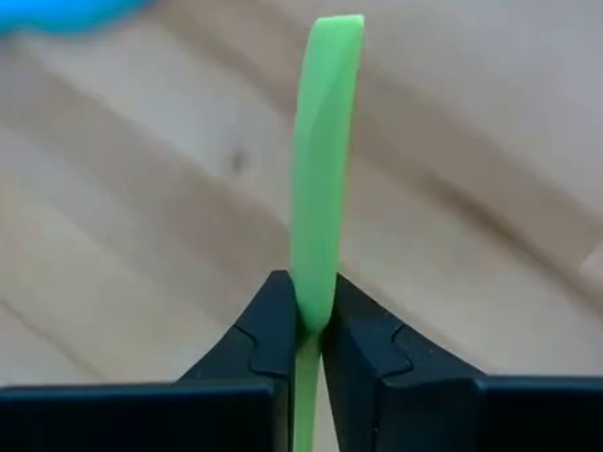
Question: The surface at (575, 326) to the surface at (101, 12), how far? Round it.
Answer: 18 cm

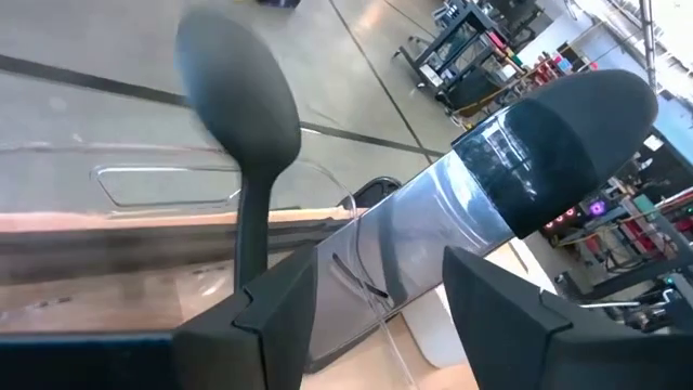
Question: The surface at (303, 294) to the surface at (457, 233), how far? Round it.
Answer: 11 cm

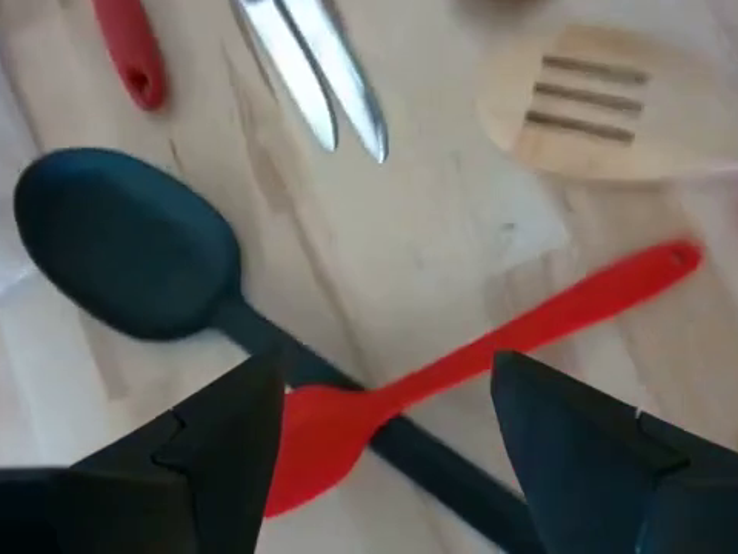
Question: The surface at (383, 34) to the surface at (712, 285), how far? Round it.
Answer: 17 cm

